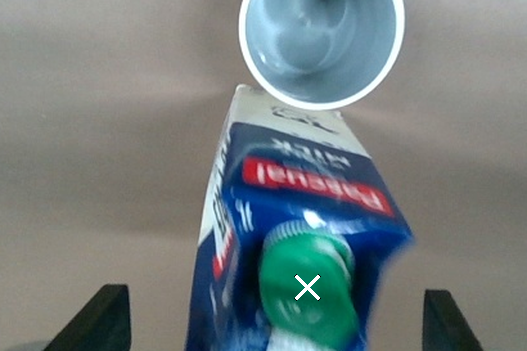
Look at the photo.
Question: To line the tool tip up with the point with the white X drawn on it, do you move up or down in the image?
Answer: up

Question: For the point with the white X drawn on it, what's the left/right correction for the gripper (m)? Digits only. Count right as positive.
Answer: 0.01

